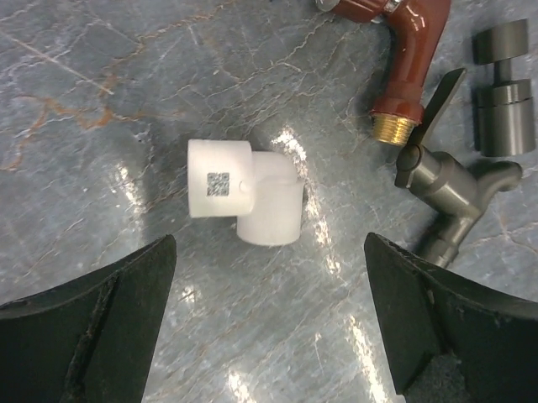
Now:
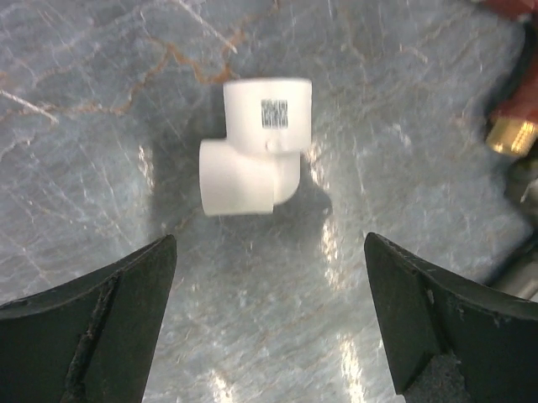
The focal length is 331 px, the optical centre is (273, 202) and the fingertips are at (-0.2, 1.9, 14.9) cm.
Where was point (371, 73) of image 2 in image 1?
[249, 91]
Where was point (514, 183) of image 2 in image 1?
[401, 171]
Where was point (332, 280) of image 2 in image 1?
[256, 286]
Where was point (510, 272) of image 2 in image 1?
[424, 250]
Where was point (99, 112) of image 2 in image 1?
out of view
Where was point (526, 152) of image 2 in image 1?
[405, 141]
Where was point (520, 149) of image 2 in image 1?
[398, 139]
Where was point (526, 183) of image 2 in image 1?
[410, 170]
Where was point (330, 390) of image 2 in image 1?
[278, 388]
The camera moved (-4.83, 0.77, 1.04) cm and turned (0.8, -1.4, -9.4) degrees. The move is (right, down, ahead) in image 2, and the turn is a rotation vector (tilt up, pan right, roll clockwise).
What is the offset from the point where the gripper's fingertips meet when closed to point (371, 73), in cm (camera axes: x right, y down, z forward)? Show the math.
Same point in image 1: (249, 91)
Lens distortion: small
Without the rotation = (249, 91) rotated by (-0.8, 1.4, 9.4) degrees = (275, 94)
Disparity in x = 275 - 371 = -96 px
Pixels from centre = 275 - 273 = 2 px
Depth = (focal length × move right - pixels from centre × move ahead) / disparity = (331 × (-4.83) - 2 × 1.04) / (-96) = (-1598.73 - 2.08) / (-96) = -1600.81 / (-96) = 16.7 cm
Right of the camera = (x - centre x) × depth / focal length = (371 - 273) × 16.7 / 331 = 4.9 cm
Down from the camera = (y - centre y) × depth / focal length = (73 - 202) × 16.7 / 331 = -6.5 cm
Offset = (right, down, depth) - fingertips = (4.9, -6.5, 16.7) - (-0.2, 1.9, 14.9) = (5.1, -8.4, 1.8) cm
Between the fingers? no
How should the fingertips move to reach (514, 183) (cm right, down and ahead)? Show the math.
Same point in image 1: (401, 171)
Lens distortion: small
Without the rotation = (401, 171) rotated by (-0.8, 1.4, 9.4) degrees = (413, 198)
Disparity in x = 413 - 514 = -101 px
Pixels from centre = 413 - 273 = 140 px
Depth = (focal length × move right - pixels from centre × move ahead) / disparity = (331 × (-4.83) - 140 × 1.04) / (-101) = (-1598.73 - 145.6) / (-101) = -1744.33 / (-101) = 17.3 cm
Right of the camera ≈ 12.8 cm
Down from the camera ≈ -1.0 cm
Offset = (right, down, depth) - fingertips = (12.8, -1.0, 17.3) - (-0.2, 1.9, 14.9) = (13.0, -2.9, 2.4) cm
Between the fingers? no
